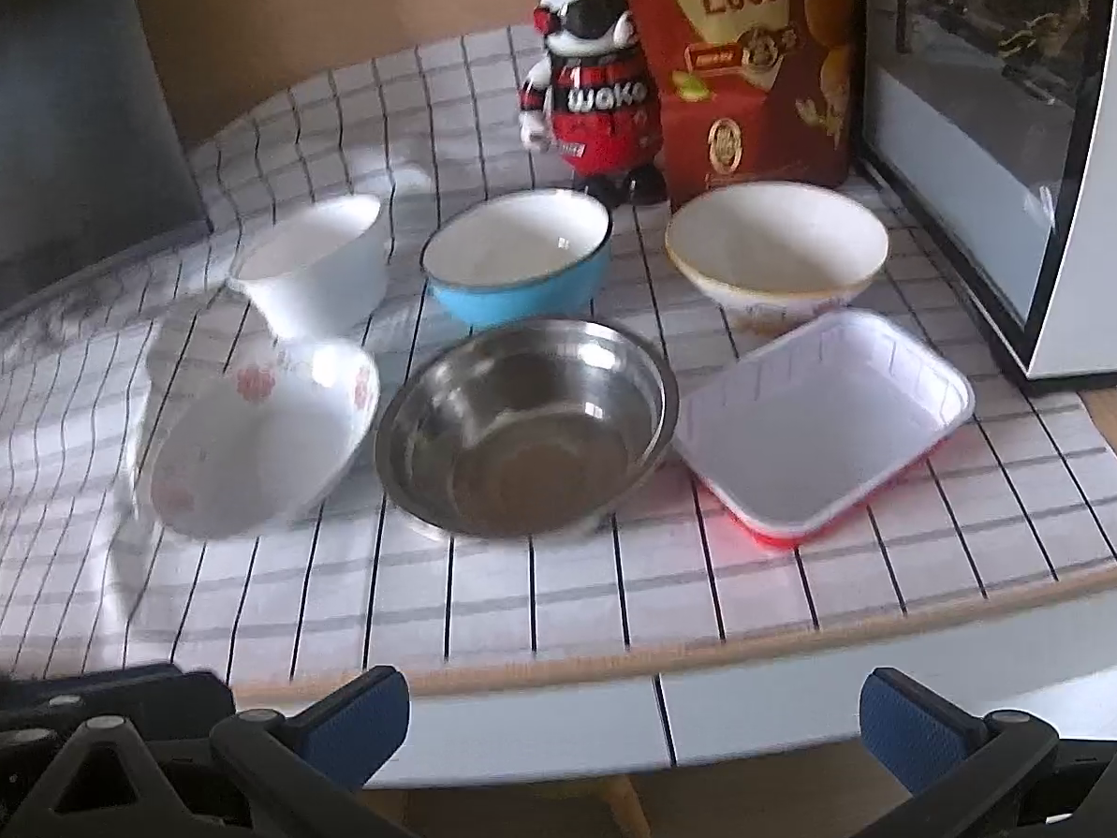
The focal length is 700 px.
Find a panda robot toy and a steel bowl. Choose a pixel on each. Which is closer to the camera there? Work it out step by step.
Panda robot toy: pixel (592, 85), depth ≈ 49.1 cm
Steel bowl: pixel (527, 431), depth ≈ 44.2 cm
Comparison: 44.2 < 49.1
Closer: steel bowl
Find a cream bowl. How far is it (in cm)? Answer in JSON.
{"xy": [778, 256], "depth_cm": 51.3}
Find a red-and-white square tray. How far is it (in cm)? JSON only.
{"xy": [821, 431], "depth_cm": 41.4}
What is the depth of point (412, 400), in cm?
41.7
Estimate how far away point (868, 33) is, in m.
0.482
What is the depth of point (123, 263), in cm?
54.6
